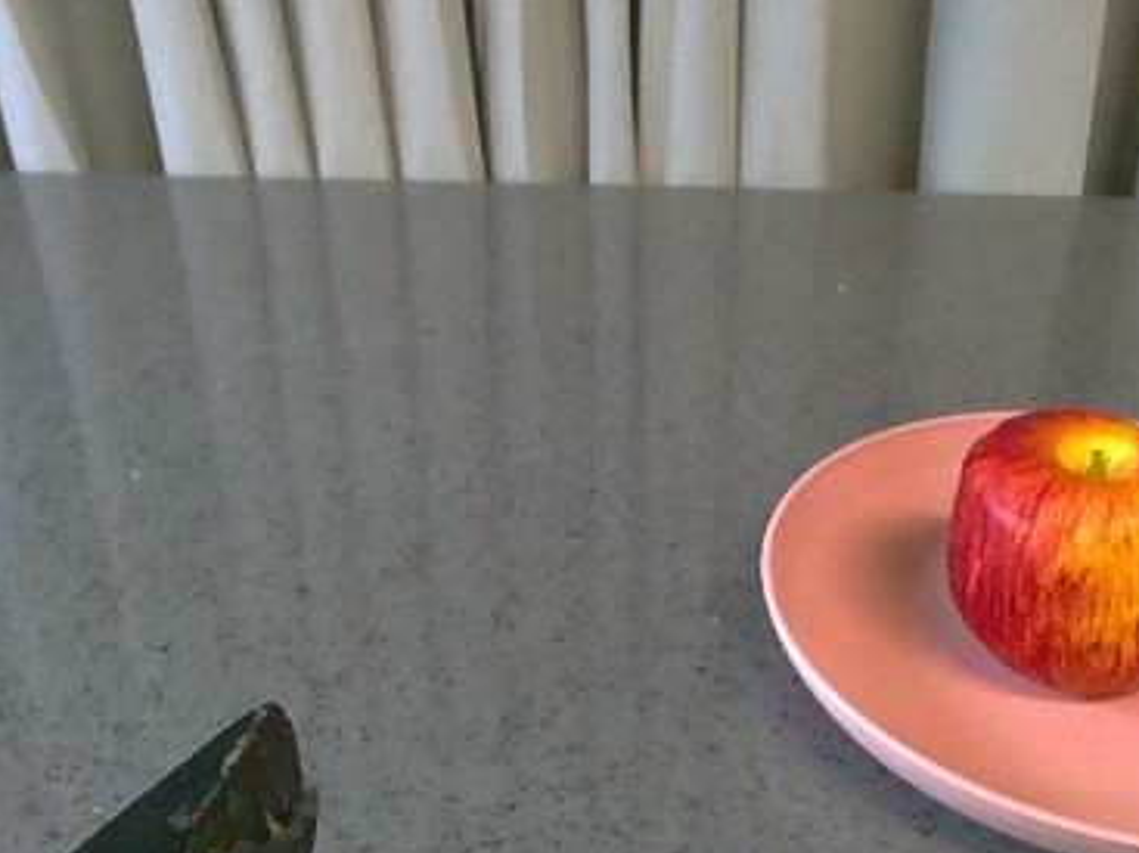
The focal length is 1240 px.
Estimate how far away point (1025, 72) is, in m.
0.685
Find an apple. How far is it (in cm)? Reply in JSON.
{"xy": [1084, 553], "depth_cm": 29.5}
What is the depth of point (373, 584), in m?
0.378
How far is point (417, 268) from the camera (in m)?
0.613
